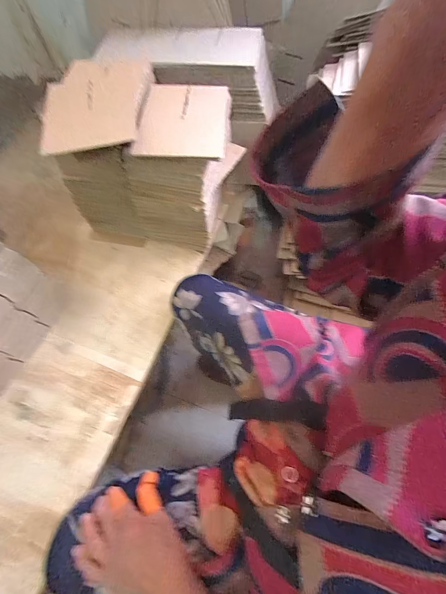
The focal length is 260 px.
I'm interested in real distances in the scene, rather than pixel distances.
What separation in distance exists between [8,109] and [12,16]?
219mm

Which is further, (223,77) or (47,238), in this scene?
(47,238)

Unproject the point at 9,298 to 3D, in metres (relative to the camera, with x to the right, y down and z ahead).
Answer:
(-0.369, 0.003, 0.441)

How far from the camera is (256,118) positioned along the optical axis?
573 millimetres

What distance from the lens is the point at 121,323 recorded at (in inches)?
20.91

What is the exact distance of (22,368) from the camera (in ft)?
1.612

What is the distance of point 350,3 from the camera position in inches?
21.95

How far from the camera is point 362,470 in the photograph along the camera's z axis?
0.155m

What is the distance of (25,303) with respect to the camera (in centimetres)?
46.5

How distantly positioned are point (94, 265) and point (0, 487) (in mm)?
425

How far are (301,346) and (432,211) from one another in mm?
259

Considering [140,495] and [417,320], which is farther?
[140,495]

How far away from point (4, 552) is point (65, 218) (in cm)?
64.9

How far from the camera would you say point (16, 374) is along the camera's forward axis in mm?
487

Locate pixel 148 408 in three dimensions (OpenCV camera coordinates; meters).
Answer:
(-0.223, 0.332, 0.762)

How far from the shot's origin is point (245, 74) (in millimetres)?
500

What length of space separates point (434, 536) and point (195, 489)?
34.2cm

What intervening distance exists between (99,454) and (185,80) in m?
0.722

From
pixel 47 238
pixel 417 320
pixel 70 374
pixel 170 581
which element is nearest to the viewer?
pixel 417 320

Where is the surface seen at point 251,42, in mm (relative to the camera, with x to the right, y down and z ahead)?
(64, -581, 582)

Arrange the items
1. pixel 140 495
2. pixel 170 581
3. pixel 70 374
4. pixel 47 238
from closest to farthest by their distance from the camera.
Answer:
pixel 170 581 → pixel 140 495 → pixel 70 374 → pixel 47 238

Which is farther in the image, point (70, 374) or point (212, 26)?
point (212, 26)

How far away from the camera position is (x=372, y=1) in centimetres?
57.3
